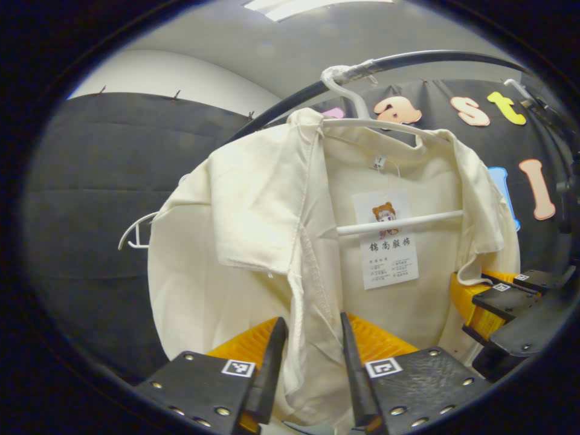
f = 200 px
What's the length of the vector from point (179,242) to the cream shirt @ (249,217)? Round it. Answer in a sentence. Taking depth into account, point (179,242) and the cream shirt @ (249,217) are 8cm apart.
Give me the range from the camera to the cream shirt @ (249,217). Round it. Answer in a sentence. The distance between the lens and the cream shirt @ (249,217) is 10cm.
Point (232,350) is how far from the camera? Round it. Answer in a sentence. In this image, the depth of point (232,350) is roughly 8cm.
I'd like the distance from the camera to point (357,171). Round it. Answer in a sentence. The picture puts point (357,171) at a depth of 16cm.
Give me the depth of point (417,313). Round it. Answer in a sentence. Point (417,313) has a depth from the camera of 12cm.
